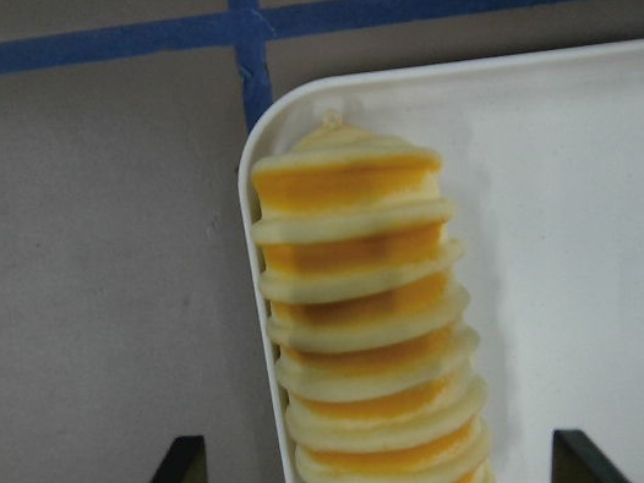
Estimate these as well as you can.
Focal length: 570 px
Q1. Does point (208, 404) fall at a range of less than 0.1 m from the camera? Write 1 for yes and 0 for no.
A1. 0

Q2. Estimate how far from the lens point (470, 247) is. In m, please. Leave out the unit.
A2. 0.200

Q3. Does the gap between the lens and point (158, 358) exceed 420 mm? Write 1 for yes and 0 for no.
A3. 0

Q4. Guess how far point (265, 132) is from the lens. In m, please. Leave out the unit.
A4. 0.183

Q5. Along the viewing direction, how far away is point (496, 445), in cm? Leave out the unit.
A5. 21.9

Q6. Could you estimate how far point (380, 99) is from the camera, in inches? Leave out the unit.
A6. 7.4

